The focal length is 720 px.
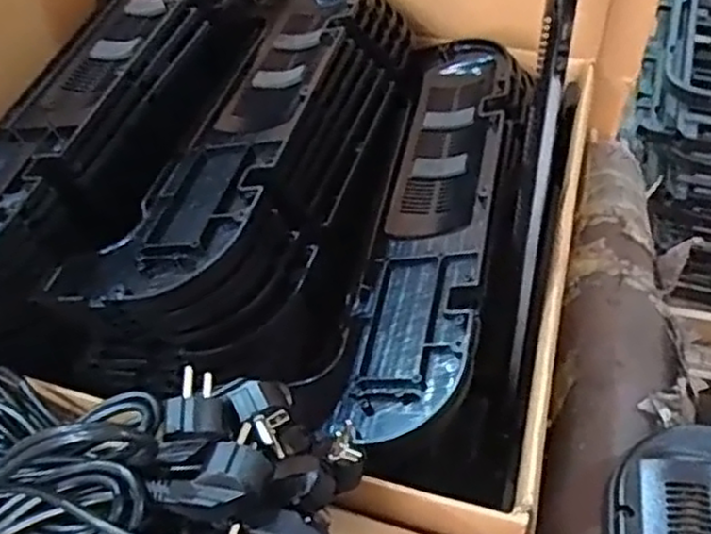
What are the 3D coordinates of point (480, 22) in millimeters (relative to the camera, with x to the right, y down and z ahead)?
(141, -277, 819)

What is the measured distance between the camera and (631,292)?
2.332ft

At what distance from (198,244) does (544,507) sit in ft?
1.147

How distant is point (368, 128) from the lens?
0.689 meters

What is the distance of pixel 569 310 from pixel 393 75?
0.297 metres

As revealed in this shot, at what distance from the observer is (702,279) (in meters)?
1.601

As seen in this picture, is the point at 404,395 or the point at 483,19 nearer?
the point at 404,395

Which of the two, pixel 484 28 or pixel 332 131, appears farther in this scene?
pixel 484 28

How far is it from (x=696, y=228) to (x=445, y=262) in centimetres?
116.5

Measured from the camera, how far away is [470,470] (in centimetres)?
59.6

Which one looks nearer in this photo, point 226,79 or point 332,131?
point 332,131

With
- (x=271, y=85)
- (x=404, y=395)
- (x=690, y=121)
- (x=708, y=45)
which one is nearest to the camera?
(x=404, y=395)

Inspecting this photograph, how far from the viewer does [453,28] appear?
0.837m

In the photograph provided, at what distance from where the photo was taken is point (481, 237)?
595 millimetres

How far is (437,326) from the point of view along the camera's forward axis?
567mm

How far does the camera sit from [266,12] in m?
0.821

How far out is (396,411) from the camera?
53.4 centimetres

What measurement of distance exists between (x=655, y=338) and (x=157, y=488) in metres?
0.486

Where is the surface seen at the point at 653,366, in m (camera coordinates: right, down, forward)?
(0.270, 0.090, 0.654)

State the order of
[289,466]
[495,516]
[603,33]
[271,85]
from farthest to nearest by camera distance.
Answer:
[603,33], [271,85], [495,516], [289,466]

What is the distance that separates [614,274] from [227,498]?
0.483 meters

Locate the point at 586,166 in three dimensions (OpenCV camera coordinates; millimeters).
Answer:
(262, -114, 820)

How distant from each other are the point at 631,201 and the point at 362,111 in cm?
31.4
